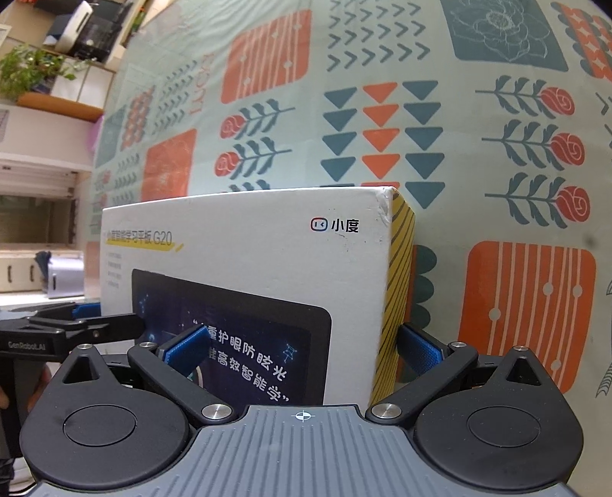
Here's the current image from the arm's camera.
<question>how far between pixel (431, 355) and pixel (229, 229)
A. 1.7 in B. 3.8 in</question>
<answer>B</answer>
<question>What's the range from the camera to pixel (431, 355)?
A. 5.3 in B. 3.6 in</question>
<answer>B</answer>
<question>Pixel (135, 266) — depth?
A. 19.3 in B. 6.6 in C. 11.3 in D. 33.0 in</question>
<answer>B</answer>
